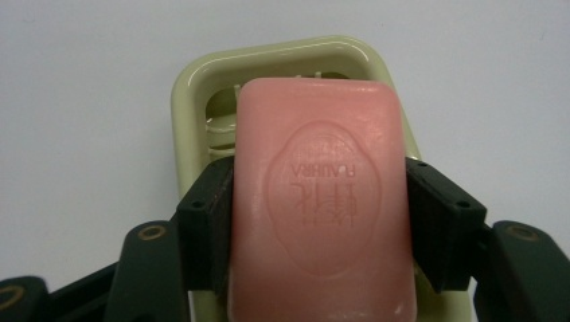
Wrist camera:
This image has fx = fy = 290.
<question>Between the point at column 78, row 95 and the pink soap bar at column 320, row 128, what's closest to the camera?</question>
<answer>pink soap bar at column 320, row 128</answer>
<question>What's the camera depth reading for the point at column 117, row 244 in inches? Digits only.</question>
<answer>4.8</answer>
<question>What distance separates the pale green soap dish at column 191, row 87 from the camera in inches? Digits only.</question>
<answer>4.3</answer>
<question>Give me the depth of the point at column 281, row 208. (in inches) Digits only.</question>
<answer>2.8</answer>
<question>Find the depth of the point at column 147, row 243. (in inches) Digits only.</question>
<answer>2.4</answer>
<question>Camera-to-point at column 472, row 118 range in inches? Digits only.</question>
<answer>5.8</answer>
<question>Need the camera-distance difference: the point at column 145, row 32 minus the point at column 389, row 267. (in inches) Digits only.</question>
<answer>3.2</answer>
